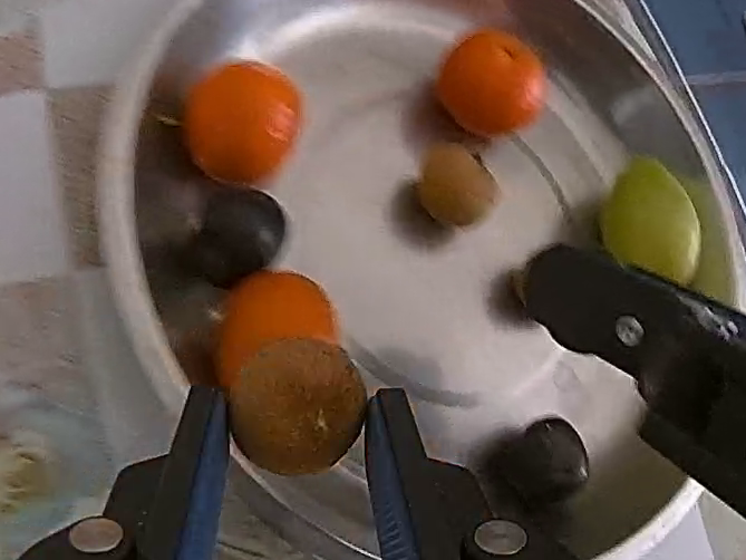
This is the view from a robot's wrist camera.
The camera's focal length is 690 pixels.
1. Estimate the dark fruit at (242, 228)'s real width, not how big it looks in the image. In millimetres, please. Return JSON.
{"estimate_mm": 22}
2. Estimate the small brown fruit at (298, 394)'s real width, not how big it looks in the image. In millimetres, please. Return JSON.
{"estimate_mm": 23}
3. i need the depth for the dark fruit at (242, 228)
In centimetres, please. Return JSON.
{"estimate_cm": 18.1}
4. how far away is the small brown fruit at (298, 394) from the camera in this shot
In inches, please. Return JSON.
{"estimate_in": 4.4}
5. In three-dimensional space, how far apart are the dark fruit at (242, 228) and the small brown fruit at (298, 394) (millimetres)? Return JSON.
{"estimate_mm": 76}
